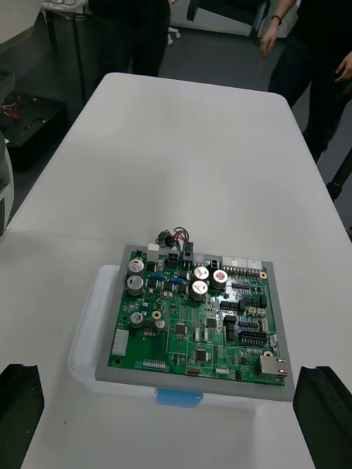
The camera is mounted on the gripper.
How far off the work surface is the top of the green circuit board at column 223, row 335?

approximately 0.159 m

